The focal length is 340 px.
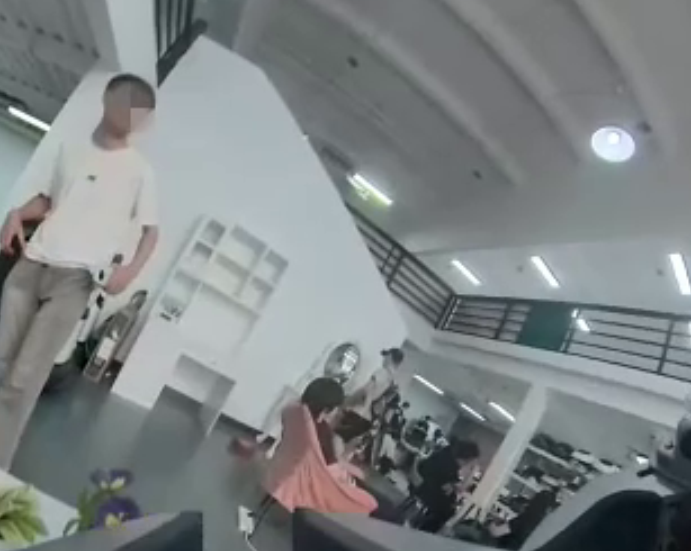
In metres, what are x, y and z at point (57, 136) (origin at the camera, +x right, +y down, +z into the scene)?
(-2.093, -1.204, 1.993)

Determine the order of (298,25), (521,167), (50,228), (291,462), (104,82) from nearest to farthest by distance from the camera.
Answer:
(50,228) → (291,462) → (104,82) → (298,25) → (521,167)

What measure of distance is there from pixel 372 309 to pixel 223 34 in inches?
204.97

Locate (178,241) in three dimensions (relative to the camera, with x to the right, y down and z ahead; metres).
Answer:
(-1.647, -0.391, 3.192)

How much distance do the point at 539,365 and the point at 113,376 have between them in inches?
215.50

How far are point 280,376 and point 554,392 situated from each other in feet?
12.40

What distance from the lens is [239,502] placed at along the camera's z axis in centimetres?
192.3

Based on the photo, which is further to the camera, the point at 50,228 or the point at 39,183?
the point at 39,183

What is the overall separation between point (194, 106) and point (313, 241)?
200.0 cm

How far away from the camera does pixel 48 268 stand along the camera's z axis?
38.45 inches

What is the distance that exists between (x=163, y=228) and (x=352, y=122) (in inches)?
210.10

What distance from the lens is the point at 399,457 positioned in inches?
254.41

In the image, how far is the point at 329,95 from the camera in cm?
681.3

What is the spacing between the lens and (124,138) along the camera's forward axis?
1.15 metres

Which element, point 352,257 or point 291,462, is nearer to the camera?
point 291,462

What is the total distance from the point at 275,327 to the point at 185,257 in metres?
1.25

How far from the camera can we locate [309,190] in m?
3.99

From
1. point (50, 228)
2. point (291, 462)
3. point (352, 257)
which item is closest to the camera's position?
point (50, 228)

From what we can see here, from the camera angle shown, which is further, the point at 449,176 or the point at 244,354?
the point at 449,176

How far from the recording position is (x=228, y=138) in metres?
3.53

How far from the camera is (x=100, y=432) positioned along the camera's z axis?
166.7 centimetres

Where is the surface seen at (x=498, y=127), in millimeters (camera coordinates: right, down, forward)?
(2795, -2674, 6145)

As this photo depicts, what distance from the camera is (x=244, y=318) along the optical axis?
11.355ft
